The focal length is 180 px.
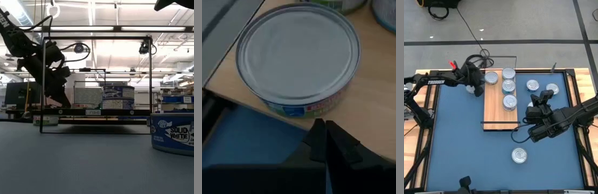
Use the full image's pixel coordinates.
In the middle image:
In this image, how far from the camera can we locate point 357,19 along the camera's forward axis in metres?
0.172

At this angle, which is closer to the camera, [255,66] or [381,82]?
[255,66]

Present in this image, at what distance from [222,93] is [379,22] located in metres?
0.161

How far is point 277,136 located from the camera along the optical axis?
0.577ft

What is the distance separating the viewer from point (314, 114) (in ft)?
0.421

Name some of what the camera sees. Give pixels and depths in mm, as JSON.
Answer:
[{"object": "corner tin", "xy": [298, 51], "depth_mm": 123}]

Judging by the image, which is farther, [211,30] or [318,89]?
[211,30]

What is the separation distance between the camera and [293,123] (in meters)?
0.143

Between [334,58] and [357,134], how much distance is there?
59 millimetres

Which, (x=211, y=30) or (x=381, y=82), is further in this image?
(x=211, y=30)

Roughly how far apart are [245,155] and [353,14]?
0.178 metres

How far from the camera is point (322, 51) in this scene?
0.121 meters

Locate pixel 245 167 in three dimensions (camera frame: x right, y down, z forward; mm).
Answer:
(-11, 14, 36)

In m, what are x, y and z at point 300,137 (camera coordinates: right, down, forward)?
(0.002, 0.040, 0.172)

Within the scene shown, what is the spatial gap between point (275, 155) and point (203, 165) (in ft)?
0.226

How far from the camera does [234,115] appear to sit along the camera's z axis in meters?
0.190

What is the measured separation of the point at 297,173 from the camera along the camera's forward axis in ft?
0.116

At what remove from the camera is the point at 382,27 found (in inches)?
6.50
